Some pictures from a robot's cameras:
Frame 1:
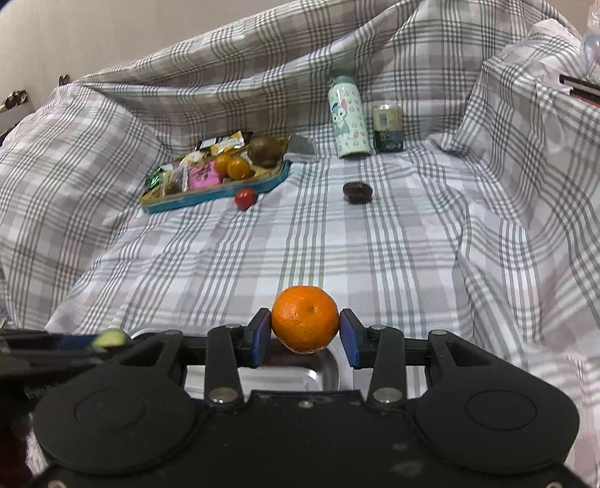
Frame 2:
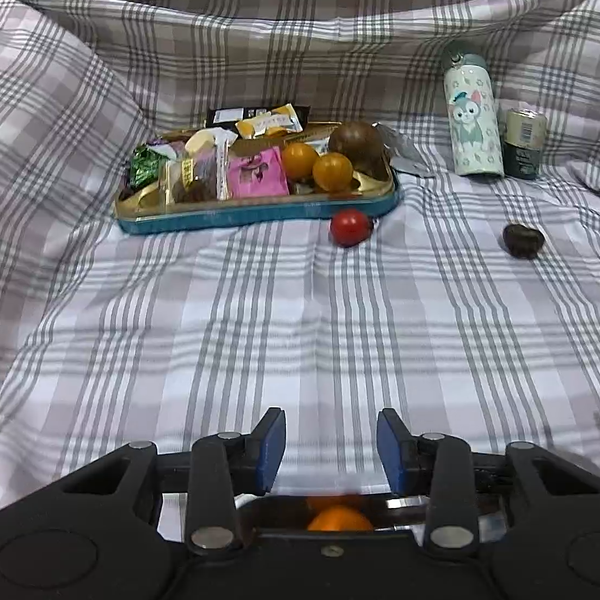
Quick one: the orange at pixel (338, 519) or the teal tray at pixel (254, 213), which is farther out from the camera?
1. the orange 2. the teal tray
2.
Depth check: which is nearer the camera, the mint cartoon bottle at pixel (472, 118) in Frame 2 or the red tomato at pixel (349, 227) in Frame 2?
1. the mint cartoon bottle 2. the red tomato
2.
